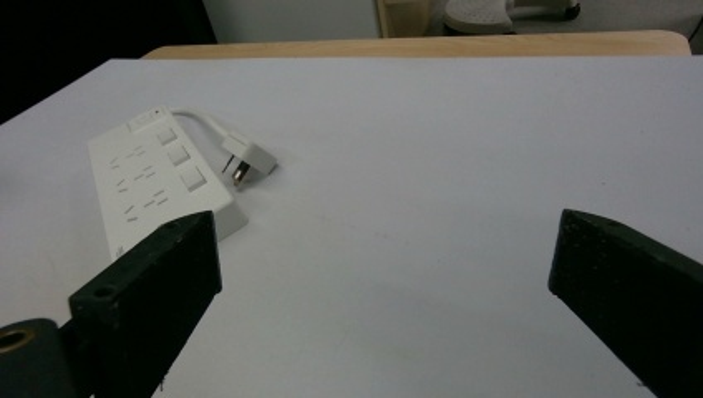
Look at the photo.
range the strip at pixel x=156, y=178 to the spot at x=272, y=19	1476 mm
front-most of the strip at pixel x=156, y=178, the spot at x=272, y=19	the strip at pixel x=156, y=178
how much farther the spot at x=506, y=108 is than the spot at x=236, y=254	50 mm
